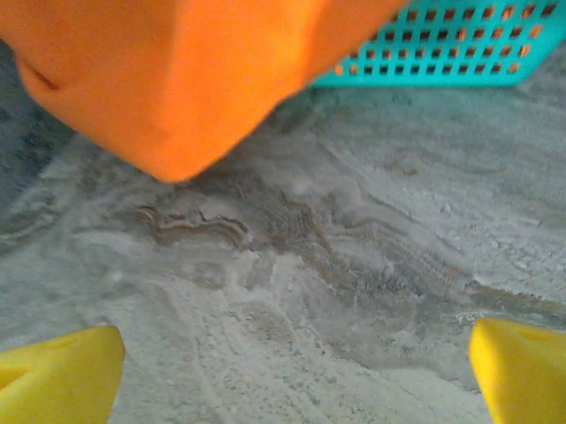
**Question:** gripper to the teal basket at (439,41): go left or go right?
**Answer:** right

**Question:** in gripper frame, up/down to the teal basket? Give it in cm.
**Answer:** 7.5 up

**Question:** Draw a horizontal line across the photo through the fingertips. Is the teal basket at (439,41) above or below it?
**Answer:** above

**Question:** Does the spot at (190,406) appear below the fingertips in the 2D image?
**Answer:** yes

